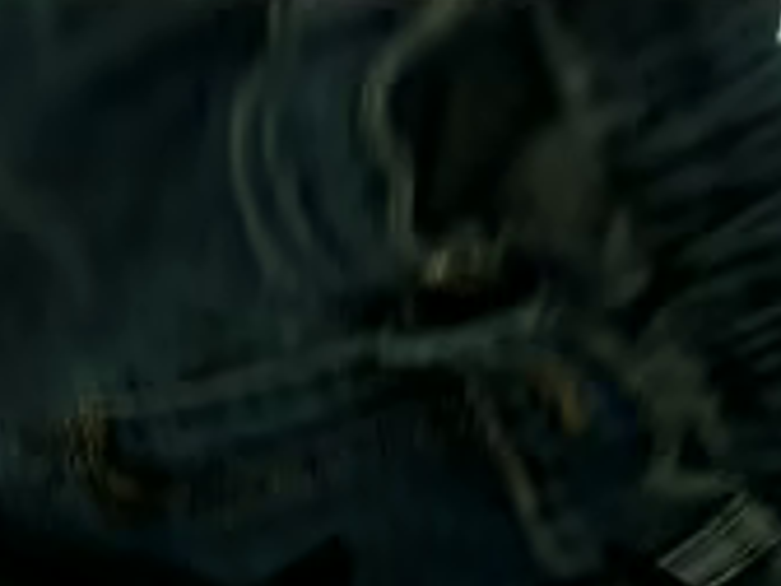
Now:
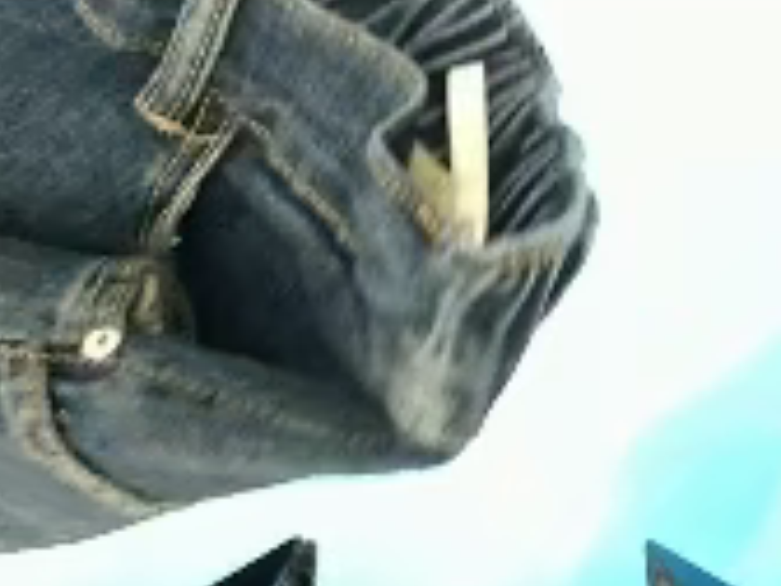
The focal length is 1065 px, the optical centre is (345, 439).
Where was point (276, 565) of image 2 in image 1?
on the gripper
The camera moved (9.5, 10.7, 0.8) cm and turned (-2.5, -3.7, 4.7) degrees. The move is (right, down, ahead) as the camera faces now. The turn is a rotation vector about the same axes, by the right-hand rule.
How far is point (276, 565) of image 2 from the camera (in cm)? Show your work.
Match in image 1: it moves with the camera, so can't triangulate
Estimated depth: about 15.4 cm
